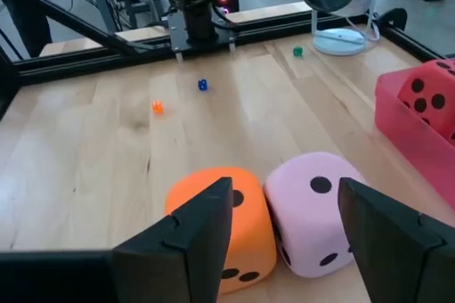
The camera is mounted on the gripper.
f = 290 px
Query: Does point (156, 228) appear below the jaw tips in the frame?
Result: Yes.
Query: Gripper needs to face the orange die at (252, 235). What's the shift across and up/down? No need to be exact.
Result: Shift 1 inch left and 3 inches down.
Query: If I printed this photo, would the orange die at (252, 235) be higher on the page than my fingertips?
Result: No.
